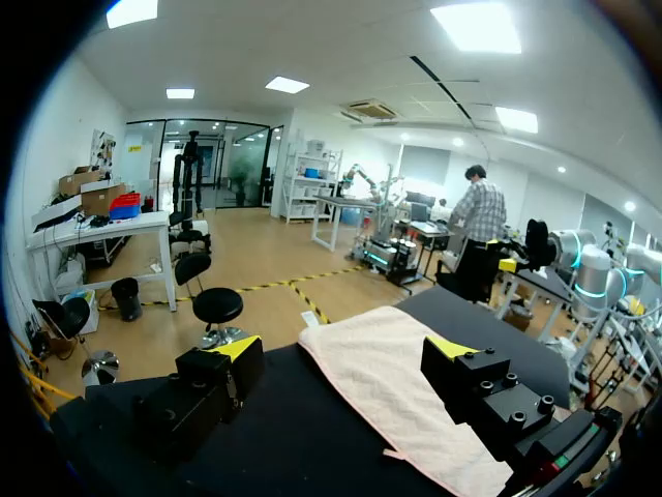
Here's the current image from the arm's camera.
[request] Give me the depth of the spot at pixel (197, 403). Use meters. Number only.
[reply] 0.050
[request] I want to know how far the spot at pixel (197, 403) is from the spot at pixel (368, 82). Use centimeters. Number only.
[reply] 306.1
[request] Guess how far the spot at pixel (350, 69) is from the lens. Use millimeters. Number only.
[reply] 1839
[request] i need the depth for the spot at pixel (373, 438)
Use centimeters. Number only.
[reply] 25.5
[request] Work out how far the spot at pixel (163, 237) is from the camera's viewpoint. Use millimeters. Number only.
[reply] 1104
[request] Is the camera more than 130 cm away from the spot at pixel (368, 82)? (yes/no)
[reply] yes
